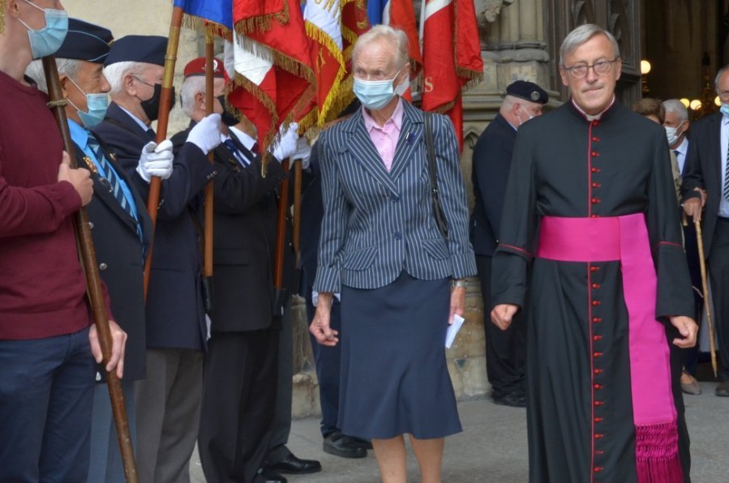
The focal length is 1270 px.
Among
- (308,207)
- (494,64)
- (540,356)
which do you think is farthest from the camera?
(494,64)

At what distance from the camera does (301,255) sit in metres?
6.13

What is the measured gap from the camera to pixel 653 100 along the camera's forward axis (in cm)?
875

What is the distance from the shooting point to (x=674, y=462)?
4.37m

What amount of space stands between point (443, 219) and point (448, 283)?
235 millimetres

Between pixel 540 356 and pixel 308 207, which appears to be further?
pixel 308 207

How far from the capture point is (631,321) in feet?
14.4

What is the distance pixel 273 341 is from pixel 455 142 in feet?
3.76

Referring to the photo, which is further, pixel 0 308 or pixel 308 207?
pixel 308 207

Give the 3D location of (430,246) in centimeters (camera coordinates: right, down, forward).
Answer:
(23, 2, 453)

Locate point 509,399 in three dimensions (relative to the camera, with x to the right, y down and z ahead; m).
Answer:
(0.86, 0.94, 7.52)

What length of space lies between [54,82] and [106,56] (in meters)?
0.53

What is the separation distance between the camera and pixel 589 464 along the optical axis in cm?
438

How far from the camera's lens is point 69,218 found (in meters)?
3.31

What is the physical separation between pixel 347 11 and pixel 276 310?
4.78 ft

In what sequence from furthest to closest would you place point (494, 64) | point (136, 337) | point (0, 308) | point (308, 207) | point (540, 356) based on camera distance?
point (494, 64), point (308, 207), point (540, 356), point (136, 337), point (0, 308)

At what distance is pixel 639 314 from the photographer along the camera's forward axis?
14.4ft

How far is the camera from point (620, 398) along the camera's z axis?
4372 millimetres

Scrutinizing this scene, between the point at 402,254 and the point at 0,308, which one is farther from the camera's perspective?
the point at 402,254

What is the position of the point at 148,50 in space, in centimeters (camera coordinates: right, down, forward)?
(-75, -67, 443)

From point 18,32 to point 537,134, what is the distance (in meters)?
2.02

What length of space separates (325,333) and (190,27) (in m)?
1.28

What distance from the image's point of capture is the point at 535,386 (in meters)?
4.49
